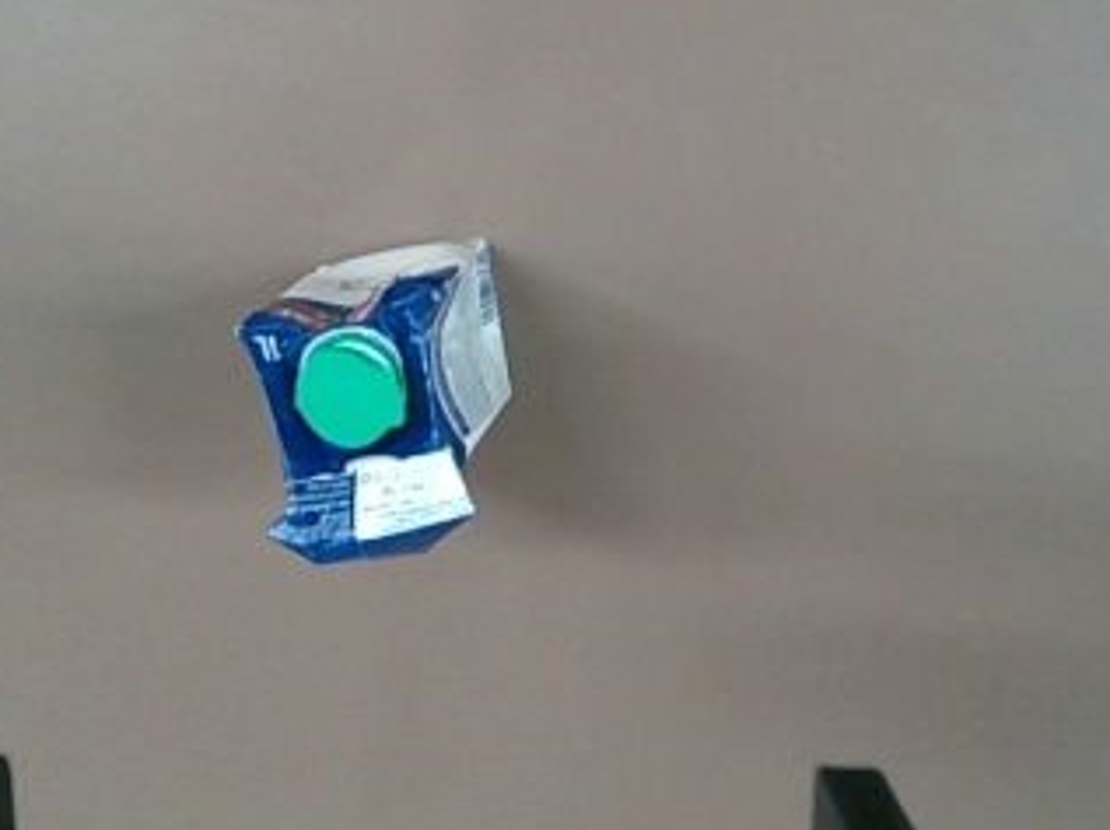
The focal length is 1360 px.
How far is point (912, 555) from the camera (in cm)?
58.8
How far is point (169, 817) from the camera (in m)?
0.620
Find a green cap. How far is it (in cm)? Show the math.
Position in the image: (348, 397)
Edge pixels: (350, 330), (350, 450)
Span in the image = 450 - 330 = 120 px
Real span ≈ 3.6 cm
Depth = focal length × real span / span in the image = 1360 × 3.6 / 120 = 40.8 cm
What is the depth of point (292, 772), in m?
0.615
